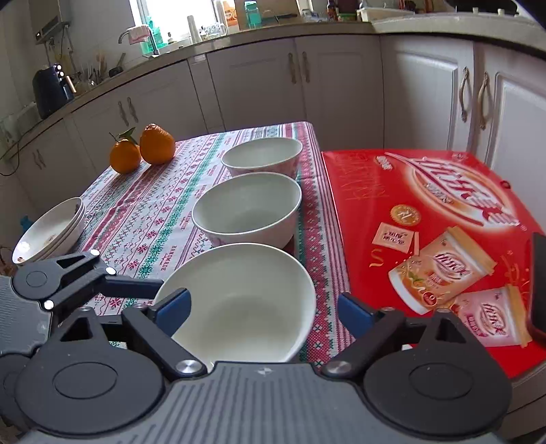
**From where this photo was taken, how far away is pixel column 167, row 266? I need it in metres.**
0.271 metres

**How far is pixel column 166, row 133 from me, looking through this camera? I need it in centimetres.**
48.9 centimetres

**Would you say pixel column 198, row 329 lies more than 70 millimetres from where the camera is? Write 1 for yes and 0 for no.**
1

